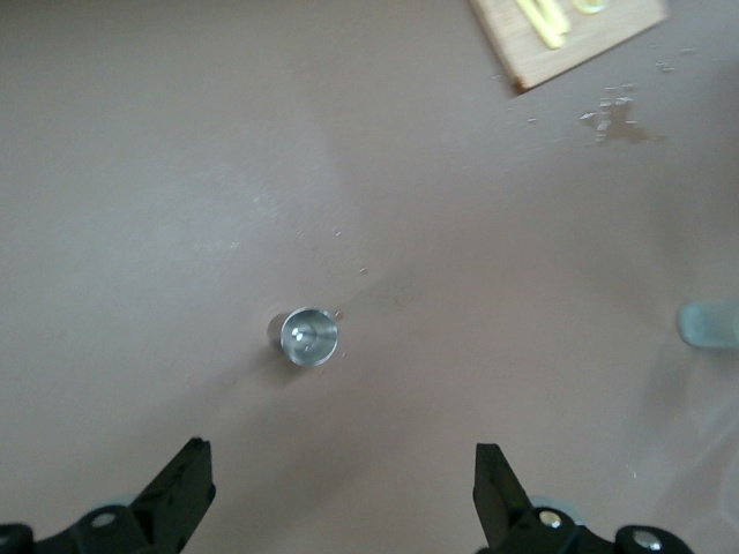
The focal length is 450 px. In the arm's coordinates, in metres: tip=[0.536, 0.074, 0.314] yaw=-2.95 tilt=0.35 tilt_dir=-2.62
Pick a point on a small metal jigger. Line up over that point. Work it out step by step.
Small metal jigger: at (310, 336)
Where the gripper would land: (264, 349)
Gap right in the picture: about 0.028 m
Gap up in the picture: about 0.022 m
Picture right, in the arm's axes = (cos(yaw), sin(yaw)) = (cos(-2.95), sin(-2.95)) = (-0.982, -0.190)
Picture up, in the arm's axes = (-sin(yaw), cos(yaw)) = (0.190, -0.982)
Move = gap right * picture right + gap up * picture up = 0.028 * (-0.982, -0.190) + 0.022 * (0.190, -0.982) = (-0.023, -0.027) m
Goal = tip + move = (0.536, 0.074) + (-0.023, -0.027) = (0.513, 0.047) m
Distance to move = sqrt((-0.023)^2 + (-0.027)^2) = 0.035 m
Lined up before moving (within 0.02 m)? 0.035 >= 0.02, so no
